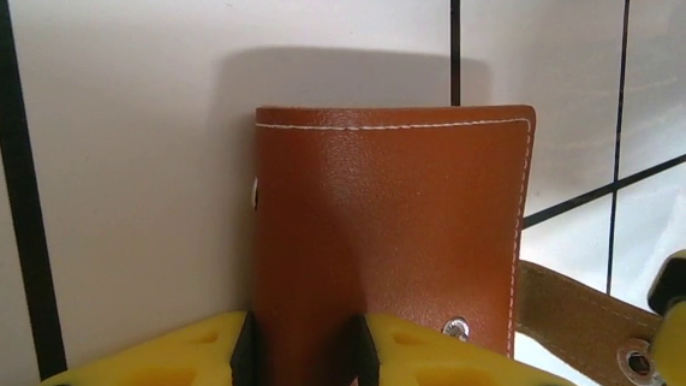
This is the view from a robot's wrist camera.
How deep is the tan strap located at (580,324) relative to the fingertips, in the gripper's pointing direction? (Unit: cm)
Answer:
Depth-wise, along the approach, the tan strap located at (580,324) lies in front of the fingers by 1.6 centimetres.
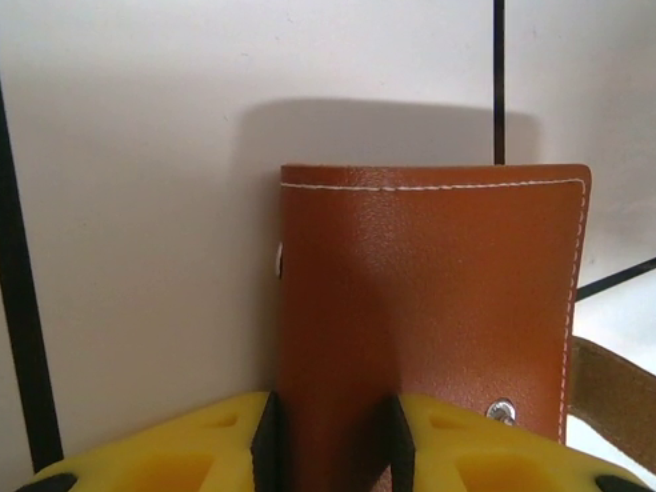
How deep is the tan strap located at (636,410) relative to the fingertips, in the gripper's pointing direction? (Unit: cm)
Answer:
Depth-wise, along the approach, the tan strap located at (636,410) lies in front of the fingers by 1.6 centimetres.
